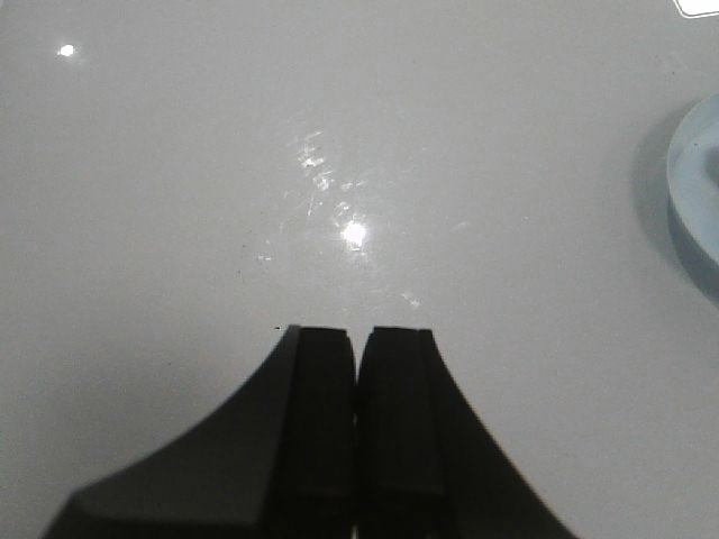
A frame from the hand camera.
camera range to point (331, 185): 42 cm
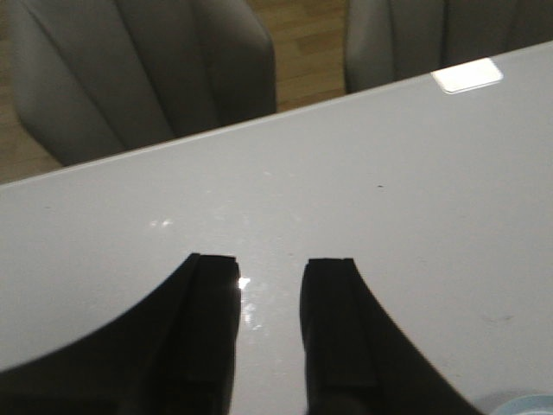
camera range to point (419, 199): 58 cm
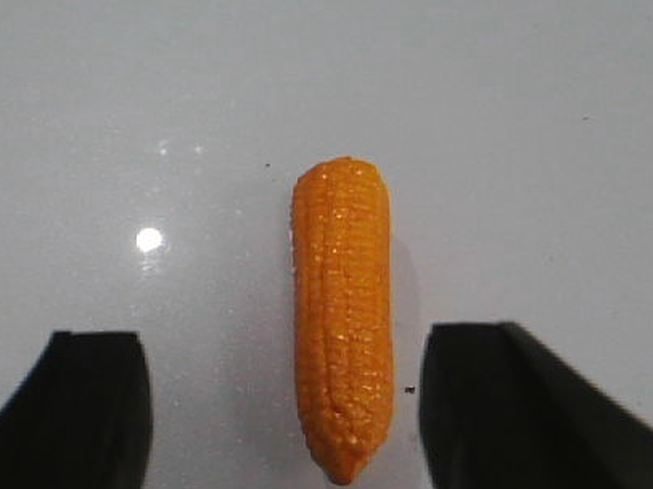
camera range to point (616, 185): 39 cm
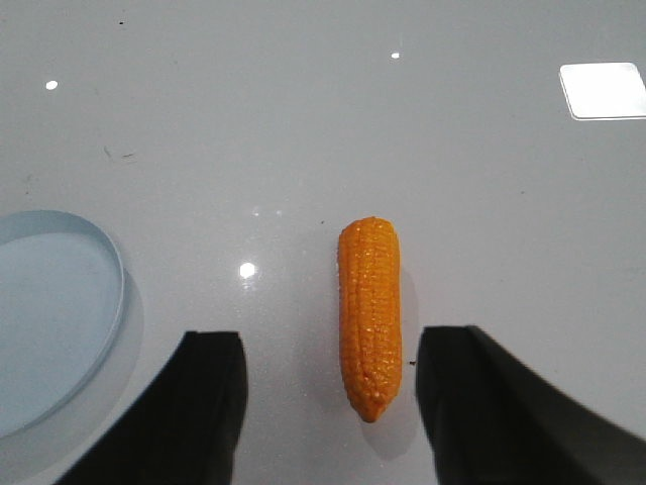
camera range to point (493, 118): 45 cm
